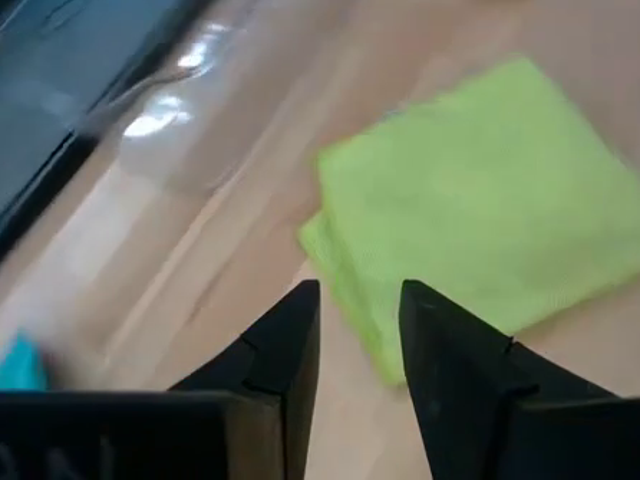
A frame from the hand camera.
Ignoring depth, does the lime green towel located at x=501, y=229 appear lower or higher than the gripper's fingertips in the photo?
higher
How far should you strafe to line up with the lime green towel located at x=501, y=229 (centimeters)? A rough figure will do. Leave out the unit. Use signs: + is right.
+9
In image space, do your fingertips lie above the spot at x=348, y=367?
yes
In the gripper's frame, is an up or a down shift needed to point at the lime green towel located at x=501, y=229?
down
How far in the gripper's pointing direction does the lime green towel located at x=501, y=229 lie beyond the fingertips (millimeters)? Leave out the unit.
146
